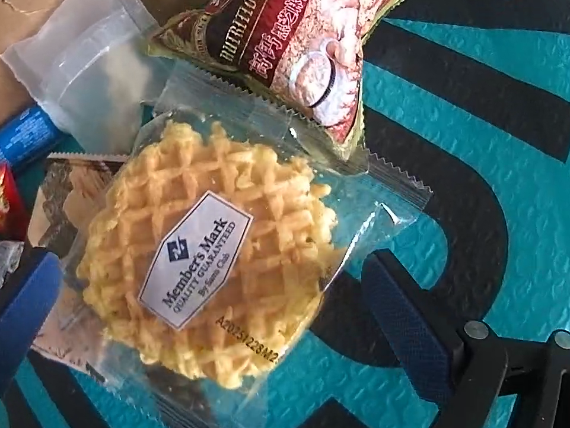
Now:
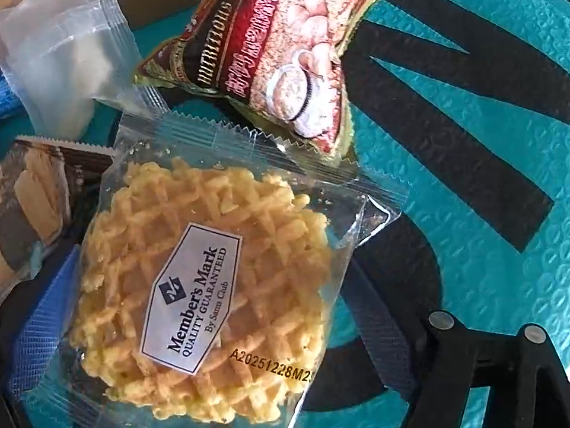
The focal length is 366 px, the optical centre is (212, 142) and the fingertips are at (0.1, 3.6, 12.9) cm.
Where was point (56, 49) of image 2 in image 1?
[94, 62]
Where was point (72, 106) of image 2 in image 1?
[119, 115]
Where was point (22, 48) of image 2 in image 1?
[55, 71]
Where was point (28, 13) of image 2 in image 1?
[52, 37]
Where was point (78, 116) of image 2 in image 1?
[128, 124]
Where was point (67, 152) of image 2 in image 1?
[114, 165]
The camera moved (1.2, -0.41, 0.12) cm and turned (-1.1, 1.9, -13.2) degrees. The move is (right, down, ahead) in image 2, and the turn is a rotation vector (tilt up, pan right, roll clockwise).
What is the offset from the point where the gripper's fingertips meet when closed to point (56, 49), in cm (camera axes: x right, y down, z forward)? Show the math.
Match in image 1: (94, 62)
Lens distortion: too large to triangulate
Estimated depth ≈ 15.0 cm
Right of the camera ≈ -7.0 cm
Down from the camera ≈ -4.2 cm
Offset = (right, down, depth) - fingertips = (-7.0, -4.2, 15.0) - (0.1, 3.6, 12.9) = (-7.1, -7.8, 2.1) cm
Between the fingers? no
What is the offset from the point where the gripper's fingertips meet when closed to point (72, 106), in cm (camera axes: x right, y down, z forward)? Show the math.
Match in image 1: (119, 115)
Lens distortion: too large to triangulate
Estimated depth ≈ 15.9 cm
Right of the camera ≈ -6.4 cm
Down from the camera ≈ -1.7 cm
Offset = (right, down, depth) - fingertips = (-6.4, -1.7, 15.9) - (0.1, 3.6, 12.9) = (-6.5, -5.3, 3.0) cm
Between the fingers? no
